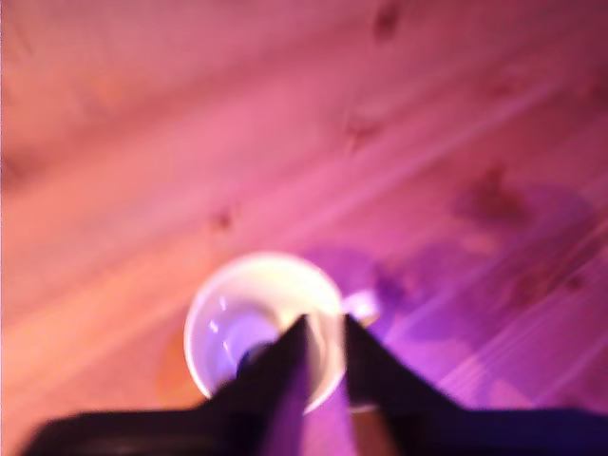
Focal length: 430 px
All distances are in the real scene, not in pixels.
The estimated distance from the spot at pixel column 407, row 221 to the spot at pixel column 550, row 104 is 21.5 cm.
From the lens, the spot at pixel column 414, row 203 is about 36.5 cm away.
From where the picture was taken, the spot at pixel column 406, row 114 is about 40.7 cm away.
